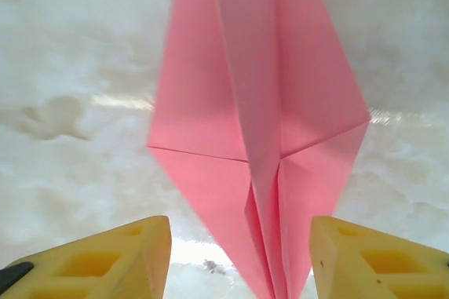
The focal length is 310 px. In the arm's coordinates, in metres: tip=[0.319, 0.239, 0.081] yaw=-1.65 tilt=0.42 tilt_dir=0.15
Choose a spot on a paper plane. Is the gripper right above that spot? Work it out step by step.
Paper plane: at (254, 103)
Going straight down, the gripper lands at: (252, 175)
Gap right in the picture ≈ 0.000 m
Gap up in the picture ≈ 0.038 m
Picture right, in the arm's axes = (cos(yaw), sin(yaw)) = (cos(-1.65), sin(-1.65)) = (-0.079, -0.997)
Picture up, in the arm's axes = (-sin(yaw), cos(yaw)) = (0.997, -0.079)
Move = gap right × picture right + gap up × picture up = 0.000 × (-0.079, -0.997) + 0.038 × (0.997, -0.079) = (0.038, -0.003) m
Goal = tip + move = (0.319, 0.239) + (0.038, -0.003) = (0.357, 0.236) m
Distance to move = √(0.038² + (-0.003)²) = 0.038 m
Lined up (within 0.02 m)? 0.038 ≥ 0.02, so no
